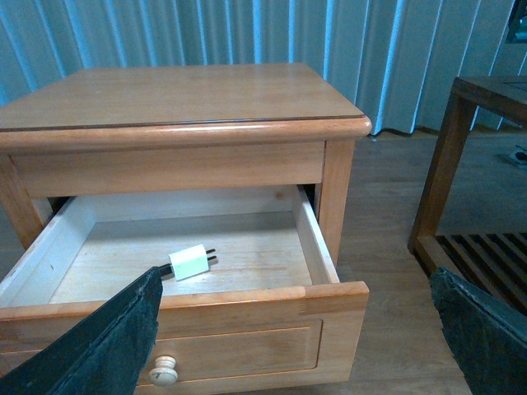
Operator: Does reaching the round pale knob with the camera take a longer move than reaching the charger?
[A] yes [B] no
Robot: [B]
Operator: With only the camera's flash lighting them and equally reflective surfaces, which should I tell someone will look dimmer, the round pale knob or the charger?
[A] the round pale knob [B] the charger
Robot: [B]
Operator: Suppose the picture is drawn on a screen starting at its bottom row. Which shows up first, the charger or the round pale knob?
[A] the charger [B] the round pale knob
Robot: [B]
Operator: After turning the picture upside down, would the charger end up nearer the top edge than the round pale knob?
[A] no [B] yes
Robot: [A]
